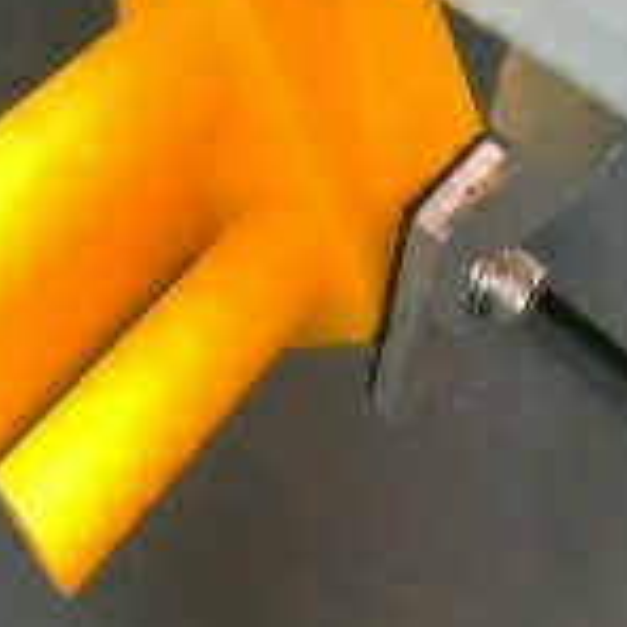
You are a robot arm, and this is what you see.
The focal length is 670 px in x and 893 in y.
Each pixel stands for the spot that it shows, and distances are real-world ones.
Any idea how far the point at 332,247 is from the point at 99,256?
Approximately 4.1 centimetres
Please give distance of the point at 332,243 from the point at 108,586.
Approximately 13.5 centimetres
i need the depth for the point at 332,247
Approximately 12.0 centimetres
